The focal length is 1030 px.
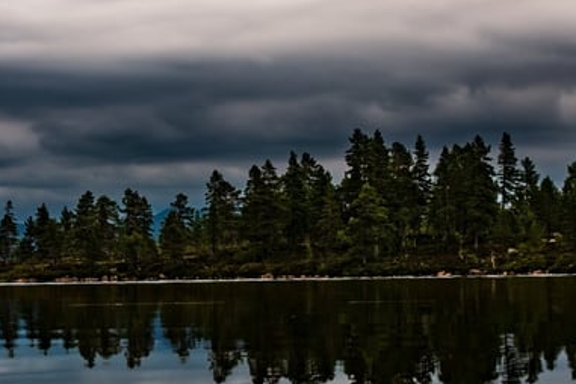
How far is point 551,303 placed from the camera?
220 feet

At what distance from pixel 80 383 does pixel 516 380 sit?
11.9 metres

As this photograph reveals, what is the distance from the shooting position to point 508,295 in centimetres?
8090

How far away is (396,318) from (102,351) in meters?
19.2

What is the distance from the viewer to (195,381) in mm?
28722

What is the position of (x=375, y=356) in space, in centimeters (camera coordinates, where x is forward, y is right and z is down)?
(3382, 281, 534)

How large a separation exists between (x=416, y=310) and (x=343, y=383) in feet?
108

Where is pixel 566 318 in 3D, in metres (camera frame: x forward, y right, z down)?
(52.05, 13.50, 6.23)

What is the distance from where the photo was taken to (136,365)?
33.2 m

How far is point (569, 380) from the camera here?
27.6 metres

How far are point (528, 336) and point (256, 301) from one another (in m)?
37.8

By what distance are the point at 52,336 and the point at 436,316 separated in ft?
65.2

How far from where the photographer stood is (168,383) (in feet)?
93.5

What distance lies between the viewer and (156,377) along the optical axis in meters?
29.9

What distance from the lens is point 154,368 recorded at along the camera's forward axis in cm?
3221

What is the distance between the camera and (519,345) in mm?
37668

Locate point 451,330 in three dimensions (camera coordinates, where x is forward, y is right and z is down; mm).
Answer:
(44527, 6847, 5890)
